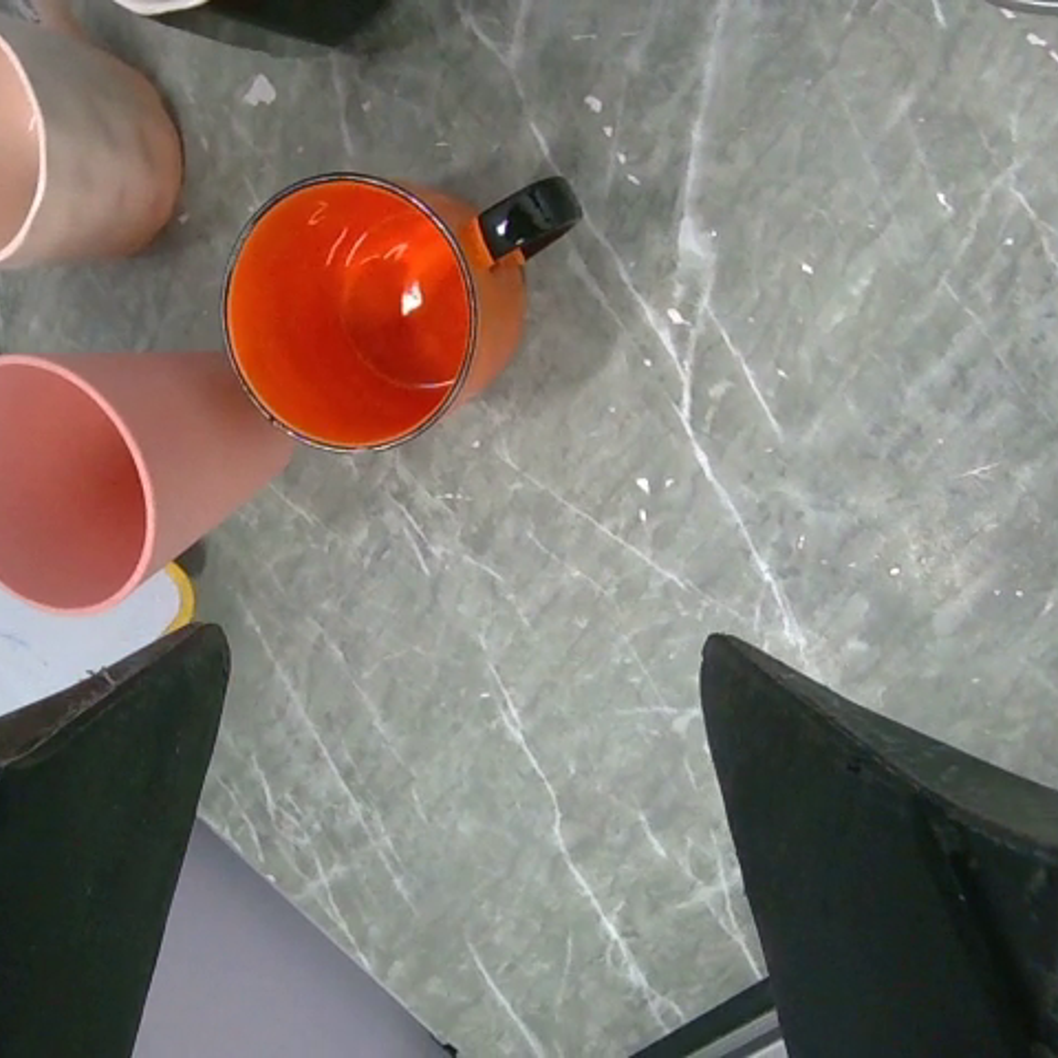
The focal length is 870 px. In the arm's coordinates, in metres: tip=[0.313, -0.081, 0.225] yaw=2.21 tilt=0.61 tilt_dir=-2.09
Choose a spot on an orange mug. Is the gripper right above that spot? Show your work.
Orange mug: pixel (373, 292)
Going straight down, the gripper lands at: (625, 422)
Error right in the image ≈ -0.103 m
Error up in the image ≈ 0.049 m
Image right, in the arm's axes = (cos(yaw), sin(yaw)) = (cos(2.21), sin(2.21)) = (-0.597, 0.803)
Image up, in the arm's axes = (-sin(yaw), cos(yaw)) = (-0.803, -0.597)
Move = error right * image right + error up * image up = -0.103 * (-0.597, 0.803) + 0.049 * (-0.803, -0.597) = (0.022, -0.112) m
New position = tip + move = (0.313, -0.081) + (0.022, -0.112) = (0.335, -0.193) m
Distance to move = sqrt(0.022^2 + (-0.112)^2) = 0.114 m
Lined up (within 0.02 m)? 0.114 >= 0.02, so no
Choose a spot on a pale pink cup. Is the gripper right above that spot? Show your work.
Pale pink cup: pixel (7, 144)
Going straight down, the gripper lands at: (625, 422)
Error right in the image ≈ -0.255 m
Error up in the image ≈ 0.108 m
Image right, in the arm's axes = (cos(yaw), sin(yaw)) = (cos(2.21), sin(2.21)) = (-0.597, 0.803)
Image up, in the arm's axes = (-sin(yaw), cos(yaw)) = (-0.803, -0.597)
Move = error right * image right + error up * image up = -0.255 * (-0.597, 0.803) + 0.108 * (-0.803, -0.597) = (0.066, -0.269) m
New position = tip + move = (0.313, -0.081) + (0.066, -0.269) = (0.379, -0.350) m
Distance to move = sqrt(0.066^2 + (-0.269)^2) = 0.277 m
Lined up (within 0.02 m)? 0.277 >= 0.02, so no
